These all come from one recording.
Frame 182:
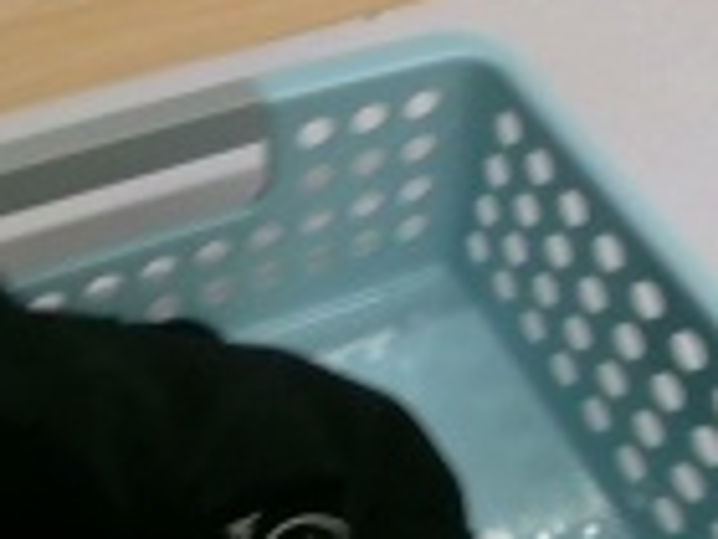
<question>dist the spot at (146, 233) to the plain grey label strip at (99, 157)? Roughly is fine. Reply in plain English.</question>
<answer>Straight-line distance, the spot at (146, 233) to the plain grey label strip at (99, 157): 0.03 m.</answer>
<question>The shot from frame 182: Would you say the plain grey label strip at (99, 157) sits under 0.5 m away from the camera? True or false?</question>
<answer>True.</answer>
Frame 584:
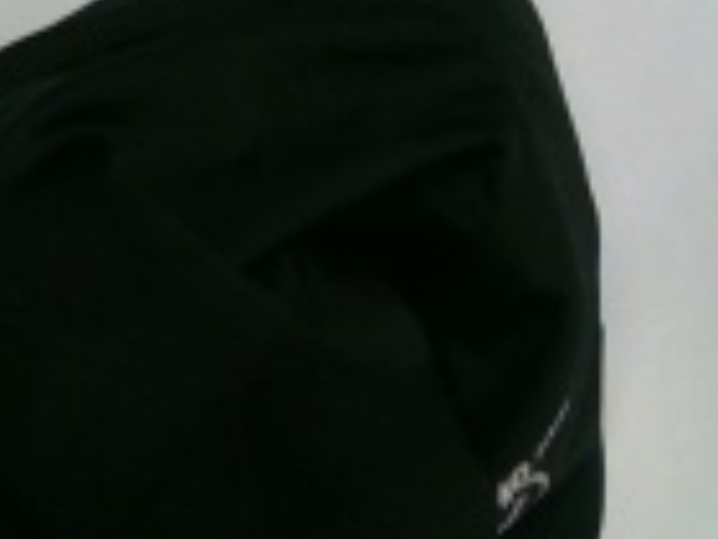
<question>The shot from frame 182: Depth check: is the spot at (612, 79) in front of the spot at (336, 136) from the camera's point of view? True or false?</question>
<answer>False.</answer>
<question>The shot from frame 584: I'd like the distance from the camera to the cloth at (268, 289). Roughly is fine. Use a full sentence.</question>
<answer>The cloth at (268, 289) has a depth from the camera of 0.18 m.</answer>
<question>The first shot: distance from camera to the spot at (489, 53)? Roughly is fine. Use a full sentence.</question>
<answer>The spot at (489, 53) has a depth from the camera of 0.29 m.</answer>
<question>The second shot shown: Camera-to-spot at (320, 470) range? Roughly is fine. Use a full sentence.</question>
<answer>The distance between the lens and the spot at (320, 470) is 0.18 m.</answer>
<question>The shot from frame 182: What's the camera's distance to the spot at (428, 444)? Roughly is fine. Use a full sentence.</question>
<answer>The image puts the spot at (428, 444) at a depth of 0.29 m.</answer>
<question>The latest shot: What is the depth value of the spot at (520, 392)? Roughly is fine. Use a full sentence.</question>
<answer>As far as I can tell, the spot at (520, 392) is 0.21 m from the camera.</answer>
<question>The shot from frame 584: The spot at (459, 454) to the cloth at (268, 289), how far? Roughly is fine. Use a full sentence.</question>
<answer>The direct distance between the spot at (459, 454) and the cloth at (268, 289) works out to 0.04 m.</answer>
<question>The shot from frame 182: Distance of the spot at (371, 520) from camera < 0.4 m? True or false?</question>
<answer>True.</answer>
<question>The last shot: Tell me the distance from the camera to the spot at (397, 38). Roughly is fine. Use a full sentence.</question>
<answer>From the lens, the spot at (397, 38) is about 0.20 m away.</answer>
